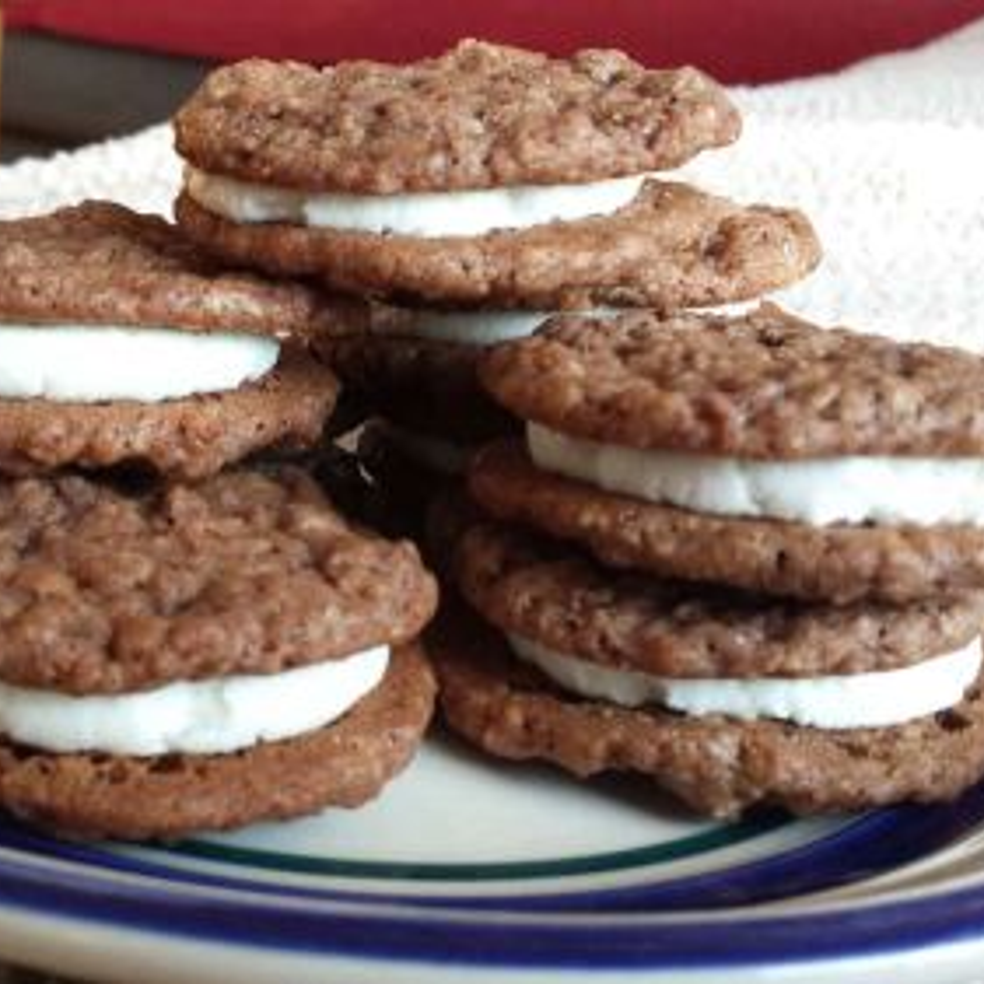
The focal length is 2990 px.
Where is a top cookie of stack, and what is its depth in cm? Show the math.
Pixel: (470, 204)
Endpoints: (183, 197), (807, 225)
Apparent size = sqrt((807 - 183)^2 + (225 - 197)^2) = 625 px
Actual size: about 7.3 cm
Distance = focal length * actual size / apparent size = 2990 * 7.3 / 625 = 34.9 cm
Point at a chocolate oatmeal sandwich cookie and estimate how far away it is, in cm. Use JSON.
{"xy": [800, 460], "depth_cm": 30.8}
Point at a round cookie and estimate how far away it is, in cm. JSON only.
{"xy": [807, 548], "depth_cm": 30.9}
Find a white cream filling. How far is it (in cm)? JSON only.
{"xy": [127, 712], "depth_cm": 30.1}
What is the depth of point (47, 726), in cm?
30.2
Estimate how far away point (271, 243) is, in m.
0.345
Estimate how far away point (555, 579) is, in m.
0.333
